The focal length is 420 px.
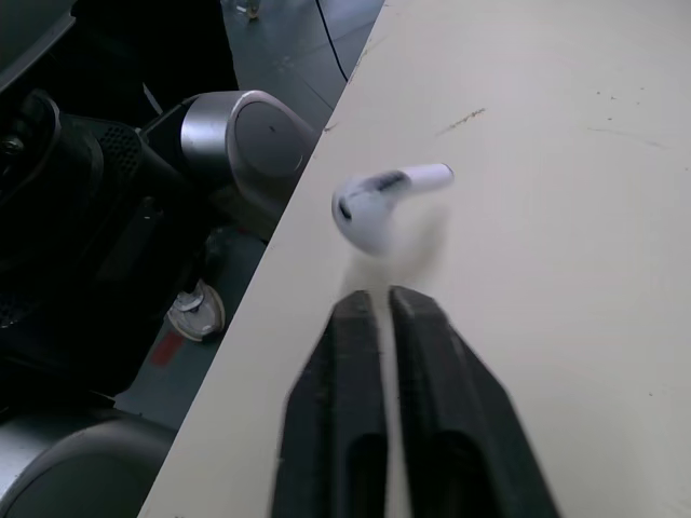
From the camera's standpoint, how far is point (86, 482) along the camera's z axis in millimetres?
203

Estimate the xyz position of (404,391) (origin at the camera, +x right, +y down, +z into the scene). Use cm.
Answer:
(1.1, 2.4, 7.7)

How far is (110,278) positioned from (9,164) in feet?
0.250

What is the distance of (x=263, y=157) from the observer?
32.0 cm

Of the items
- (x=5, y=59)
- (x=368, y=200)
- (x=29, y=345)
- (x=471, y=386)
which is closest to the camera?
(x=471, y=386)

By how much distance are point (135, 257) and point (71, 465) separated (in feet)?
0.366

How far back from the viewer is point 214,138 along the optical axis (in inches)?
12.00

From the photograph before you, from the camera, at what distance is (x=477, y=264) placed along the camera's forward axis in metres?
0.120

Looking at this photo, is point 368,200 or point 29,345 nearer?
point 368,200

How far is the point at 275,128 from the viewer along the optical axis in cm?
33.3

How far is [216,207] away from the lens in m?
0.334

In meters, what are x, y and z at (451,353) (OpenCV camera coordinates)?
(0.018, 0.016, 0.071)

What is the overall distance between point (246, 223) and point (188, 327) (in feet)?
2.301

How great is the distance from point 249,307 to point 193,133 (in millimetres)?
232

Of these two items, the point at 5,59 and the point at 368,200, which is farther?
the point at 5,59

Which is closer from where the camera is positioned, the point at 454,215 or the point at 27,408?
the point at 454,215

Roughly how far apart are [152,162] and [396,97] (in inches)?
6.52

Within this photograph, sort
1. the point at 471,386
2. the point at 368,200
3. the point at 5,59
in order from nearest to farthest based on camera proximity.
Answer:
the point at 471,386 → the point at 368,200 → the point at 5,59

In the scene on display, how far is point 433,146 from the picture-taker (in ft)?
0.493

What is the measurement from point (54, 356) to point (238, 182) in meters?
0.161

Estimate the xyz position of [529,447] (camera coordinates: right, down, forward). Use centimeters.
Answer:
(2.7, 2.8, 6.1)

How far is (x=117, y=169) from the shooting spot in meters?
0.241

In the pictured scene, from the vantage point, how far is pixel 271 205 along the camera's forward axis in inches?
13.07
